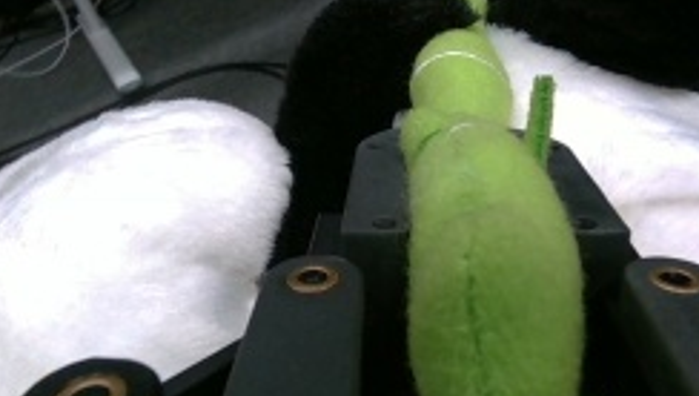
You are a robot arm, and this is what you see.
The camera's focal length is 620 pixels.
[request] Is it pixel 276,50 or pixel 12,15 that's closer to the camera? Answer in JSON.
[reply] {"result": "pixel 276,50"}
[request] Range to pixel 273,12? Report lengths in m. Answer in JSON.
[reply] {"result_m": 2.0}
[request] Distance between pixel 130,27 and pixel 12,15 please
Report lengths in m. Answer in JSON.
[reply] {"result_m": 0.4}
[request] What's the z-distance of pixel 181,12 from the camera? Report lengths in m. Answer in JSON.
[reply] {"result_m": 2.0}
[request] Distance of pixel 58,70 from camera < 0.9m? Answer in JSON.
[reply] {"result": false}
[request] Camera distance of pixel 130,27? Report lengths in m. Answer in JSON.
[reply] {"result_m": 2.0}
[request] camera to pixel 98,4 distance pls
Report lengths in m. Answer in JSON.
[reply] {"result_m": 2.1}
